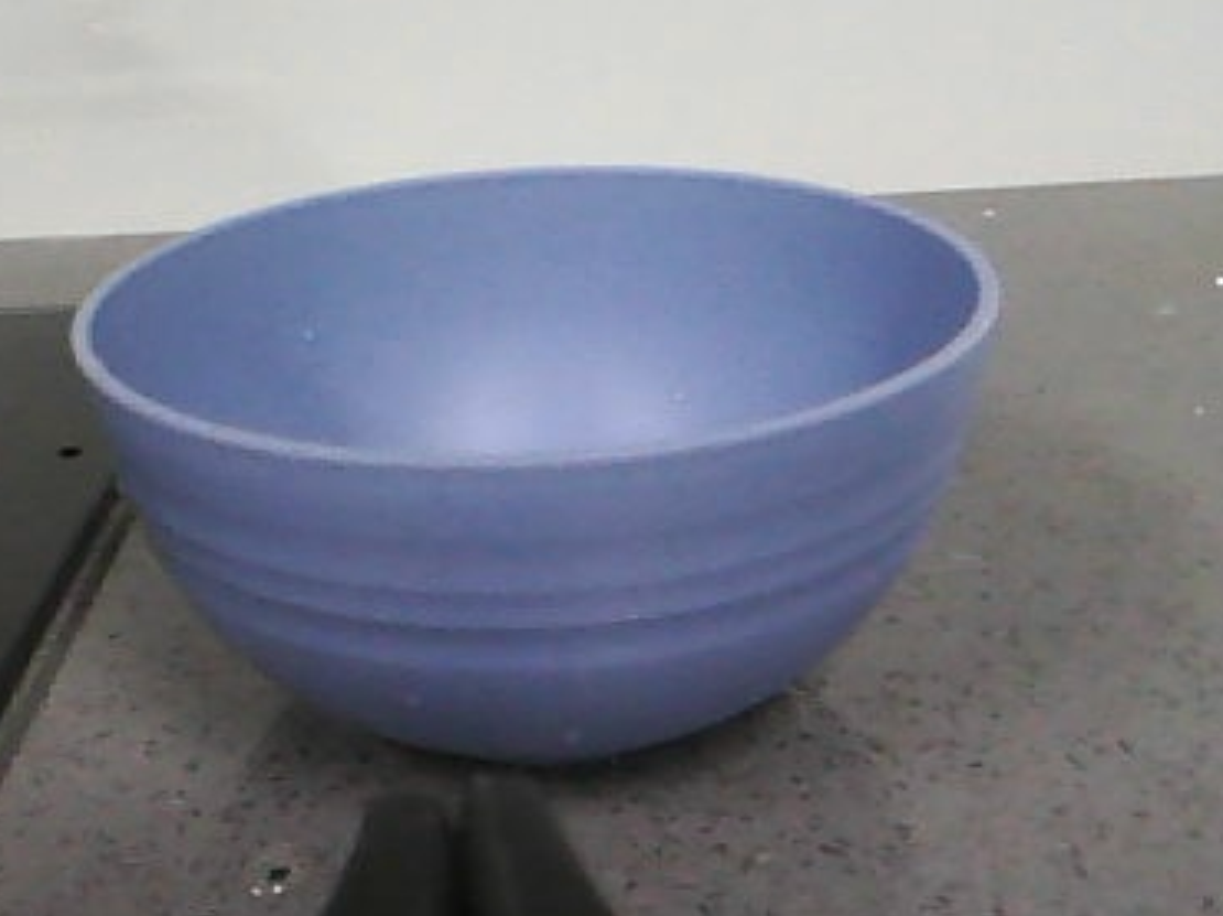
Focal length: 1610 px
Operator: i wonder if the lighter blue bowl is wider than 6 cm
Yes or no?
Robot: Yes.
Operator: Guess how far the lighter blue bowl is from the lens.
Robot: 20.1 cm.
